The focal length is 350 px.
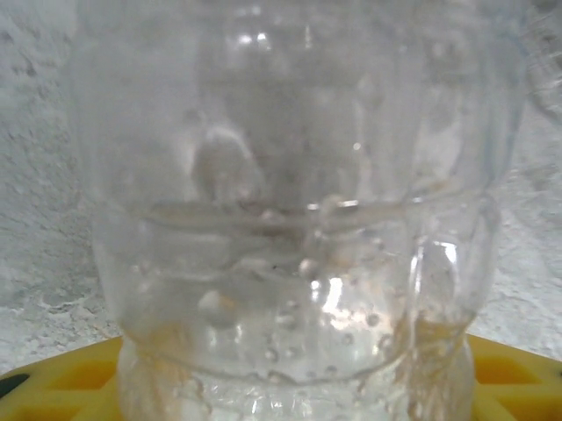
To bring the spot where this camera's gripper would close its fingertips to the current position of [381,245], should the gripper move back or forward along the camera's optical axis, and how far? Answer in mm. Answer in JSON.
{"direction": "forward", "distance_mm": 20}

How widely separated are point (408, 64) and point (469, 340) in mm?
83

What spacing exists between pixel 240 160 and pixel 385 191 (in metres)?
0.05

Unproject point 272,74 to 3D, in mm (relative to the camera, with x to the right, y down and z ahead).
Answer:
(-4, -41, 105)

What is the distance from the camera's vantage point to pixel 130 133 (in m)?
0.10

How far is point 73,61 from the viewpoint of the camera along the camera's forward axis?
0.320 ft

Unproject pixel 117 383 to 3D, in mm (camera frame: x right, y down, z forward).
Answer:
(-30, 31, 61)

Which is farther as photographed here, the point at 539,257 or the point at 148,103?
the point at 539,257

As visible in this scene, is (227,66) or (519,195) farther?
(519,195)

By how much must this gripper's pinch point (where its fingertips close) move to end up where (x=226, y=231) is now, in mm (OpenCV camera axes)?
(-20, -29, 14)

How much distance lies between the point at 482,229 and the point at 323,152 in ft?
0.22

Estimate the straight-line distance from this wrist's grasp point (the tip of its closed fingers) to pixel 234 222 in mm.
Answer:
39

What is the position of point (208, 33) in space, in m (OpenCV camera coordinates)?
(-0.023, -0.052, 0.101)

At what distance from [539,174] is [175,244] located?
132 mm

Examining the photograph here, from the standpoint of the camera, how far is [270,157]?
0.11m

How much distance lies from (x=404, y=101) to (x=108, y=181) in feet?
0.32

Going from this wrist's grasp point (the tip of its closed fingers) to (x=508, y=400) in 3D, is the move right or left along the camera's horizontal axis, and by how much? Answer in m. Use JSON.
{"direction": "right", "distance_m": 0.035}

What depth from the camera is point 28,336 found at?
0.366 feet

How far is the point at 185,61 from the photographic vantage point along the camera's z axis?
0.10 metres

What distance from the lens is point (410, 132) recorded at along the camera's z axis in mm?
114

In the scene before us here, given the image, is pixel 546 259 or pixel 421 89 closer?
pixel 421 89

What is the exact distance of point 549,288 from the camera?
0.451ft

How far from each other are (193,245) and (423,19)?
0.10 m

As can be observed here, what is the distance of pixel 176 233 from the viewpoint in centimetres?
10.6

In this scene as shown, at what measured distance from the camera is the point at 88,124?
0.332 feet
